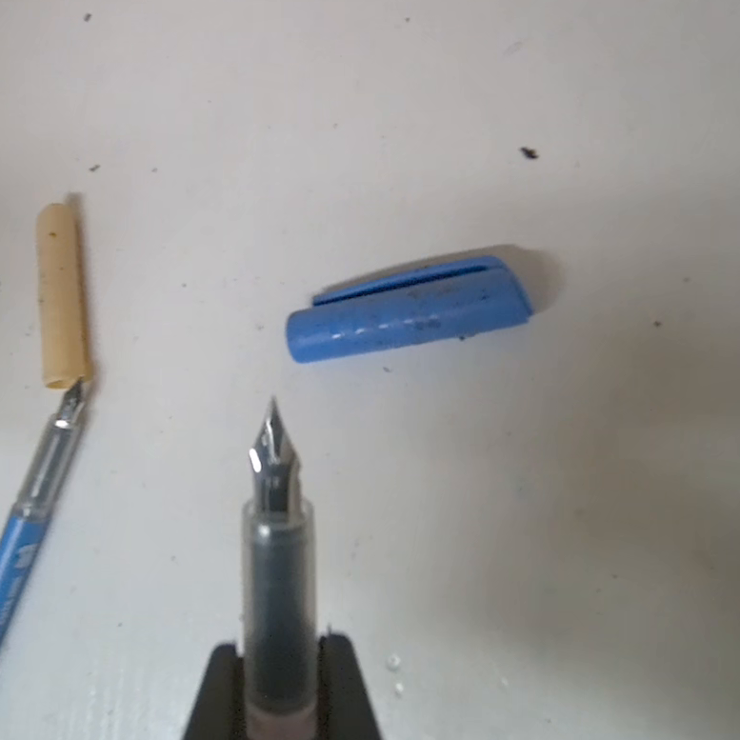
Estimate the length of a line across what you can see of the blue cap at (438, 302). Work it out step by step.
Physical size ≈ 5.6 cm
Opposite edges: (286, 332), (522, 286)
Size in pixels = √((522 - 286)² + (332 - 286)²) = 240 px
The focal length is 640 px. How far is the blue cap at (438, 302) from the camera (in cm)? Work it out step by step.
Distance from the camera = focal length · physical size / size in pixels = 640 · 5.6 / 240 = 14.9 cm
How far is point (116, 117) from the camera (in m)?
0.223
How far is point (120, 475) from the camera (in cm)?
19.6
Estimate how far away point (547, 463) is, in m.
0.139
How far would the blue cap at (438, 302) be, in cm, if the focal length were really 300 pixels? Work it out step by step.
Distance from the camera = focal length · physical size / size in pixels = 300 · 5.6 / 240 = 7.0 cm
